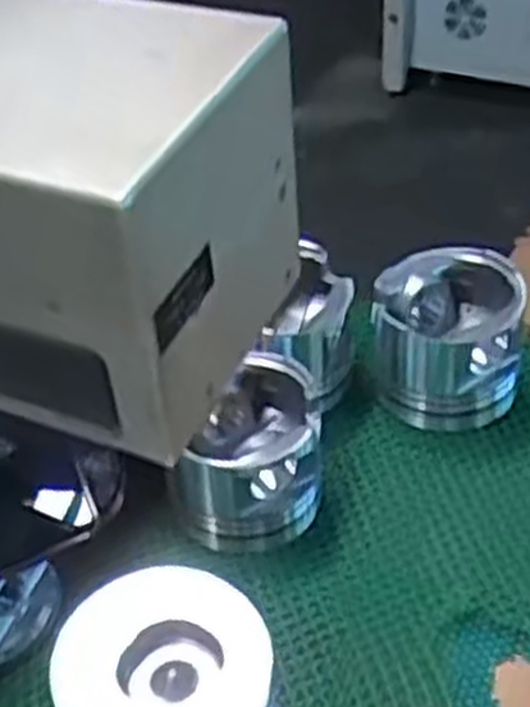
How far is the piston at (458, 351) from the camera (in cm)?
78.3
